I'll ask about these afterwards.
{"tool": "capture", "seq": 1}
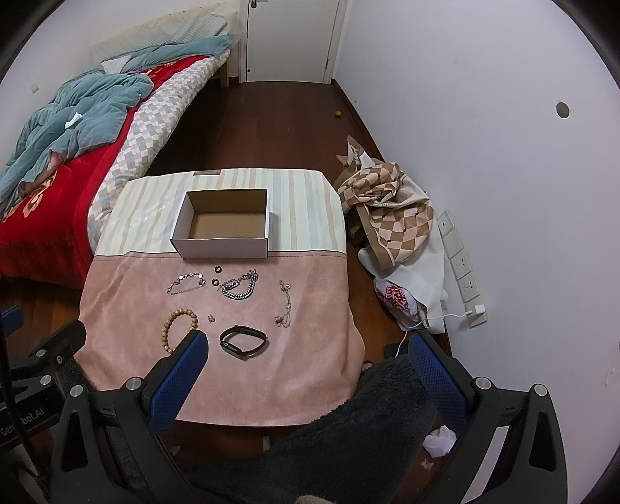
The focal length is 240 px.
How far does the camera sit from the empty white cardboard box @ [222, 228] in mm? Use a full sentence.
From the lens, the empty white cardboard box @ [222, 228] is about 471 millimetres away.
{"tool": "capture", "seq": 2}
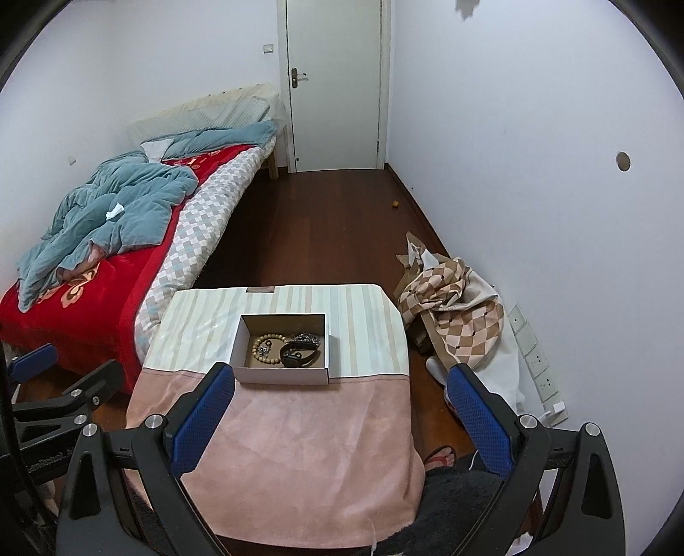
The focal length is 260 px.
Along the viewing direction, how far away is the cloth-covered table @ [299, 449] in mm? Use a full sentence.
The image puts the cloth-covered table @ [299, 449] at a depth of 381 millimetres.
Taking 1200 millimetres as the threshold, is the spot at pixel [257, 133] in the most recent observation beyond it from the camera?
Yes
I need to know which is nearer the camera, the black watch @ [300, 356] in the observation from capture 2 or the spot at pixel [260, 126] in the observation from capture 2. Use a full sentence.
Of the black watch @ [300, 356] in the observation from capture 2 and the spot at pixel [260, 126] in the observation from capture 2, the lower depth value goes to the black watch @ [300, 356] in the observation from capture 2.
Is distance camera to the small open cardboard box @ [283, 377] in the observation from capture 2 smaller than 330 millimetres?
No
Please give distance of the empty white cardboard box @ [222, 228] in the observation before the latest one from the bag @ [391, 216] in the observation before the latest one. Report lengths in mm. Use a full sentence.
The estimated distance from the bag @ [391, 216] in the observation before the latest one to the empty white cardboard box @ [222, 228] in the observation before the latest one is 648 millimetres.
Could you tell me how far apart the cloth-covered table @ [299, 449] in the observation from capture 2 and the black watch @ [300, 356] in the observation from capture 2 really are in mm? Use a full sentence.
The distance of the cloth-covered table @ [299, 449] in the observation from capture 2 from the black watch @ [300, 356] in the observation from capture 2 is about 187 millimetres.
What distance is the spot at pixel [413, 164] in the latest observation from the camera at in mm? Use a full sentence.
The spot at pixel [413, 164] in the latest observation has a depth from the camera of 1659 millimetres.
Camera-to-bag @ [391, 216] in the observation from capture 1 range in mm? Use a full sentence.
The estimated depth of the bag @ [391, 216] in the observation from capture 1 from the camera is 872 millimetres.
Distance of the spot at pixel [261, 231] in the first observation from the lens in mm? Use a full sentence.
The spot at pixel [261, 231] in the first observation has a depth from the camera of 480 millimetres.
